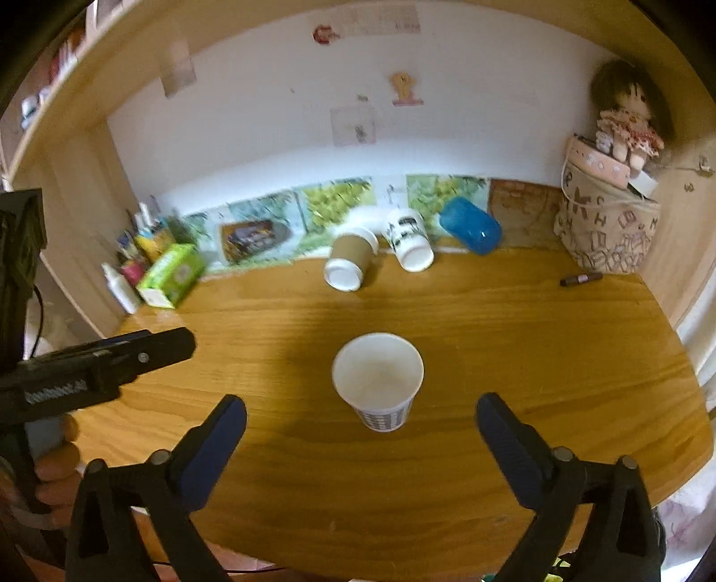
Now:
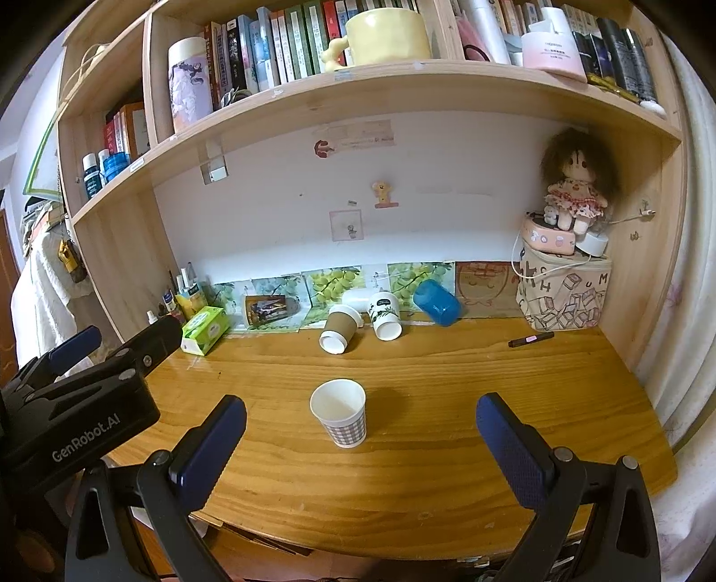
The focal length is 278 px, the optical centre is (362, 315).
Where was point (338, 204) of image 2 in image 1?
[342, 100]
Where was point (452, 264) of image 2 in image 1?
[487, 181]
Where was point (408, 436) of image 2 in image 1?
[467, 408]
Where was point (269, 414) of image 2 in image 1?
[266, 386]
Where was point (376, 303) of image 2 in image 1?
[398, 223]
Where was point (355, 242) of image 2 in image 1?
[364, 147]
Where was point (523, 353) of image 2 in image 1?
[577, 296]
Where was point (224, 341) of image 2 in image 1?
[197, 286]
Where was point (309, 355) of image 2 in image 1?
[311, 295]
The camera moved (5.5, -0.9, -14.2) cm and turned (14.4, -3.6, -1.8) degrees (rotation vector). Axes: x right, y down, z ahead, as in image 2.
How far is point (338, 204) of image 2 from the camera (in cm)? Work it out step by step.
Match in image 1: (342, 100)
Lens distortion: too large to triangulate
Depth ≈ 56.3 cm
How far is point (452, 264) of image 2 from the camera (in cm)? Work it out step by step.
Match in image 1: (487, 181)
Lens distortion: too large to triangulate
Depth ≈ 59.4 cm
